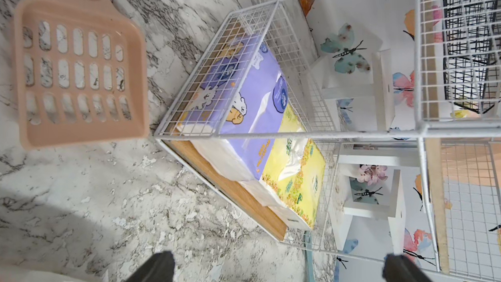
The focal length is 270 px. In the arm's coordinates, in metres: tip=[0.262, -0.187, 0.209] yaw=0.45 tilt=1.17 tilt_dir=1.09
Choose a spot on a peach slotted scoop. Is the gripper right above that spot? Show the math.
Peach slotted scoop: pixel (79, 45)
Going straight down, the gripper lands at: (30, 209)
Offset right in the image ≈ 0.019 m
Offset up in the image ≈ 0.114 m
Image right, in the arm's axes = (cos(yaw), sin(yaw)) = (cos(0.45), sin(0.45)) = (0.900, 0.435)
Image up, in the arm's axes = (-sin(yaw), cos(yaw)) = (-0.435, 0.900)
Move = offset right × image right + offset up × image up = 0.019 × (0.900, 0.435) + 0.114 × (-0.435, 0.900) = (-0.032, 0.111) m
Goal = tip + move = (0.262, -0.187) + (-0.032, 0.111) = (0.230, -0.076) m
Length of the move = √((-0.032)² + 0.111²) = 0.116 m
Lined up (within 0.02 m)? 0.116 ≥ 0.02, so no
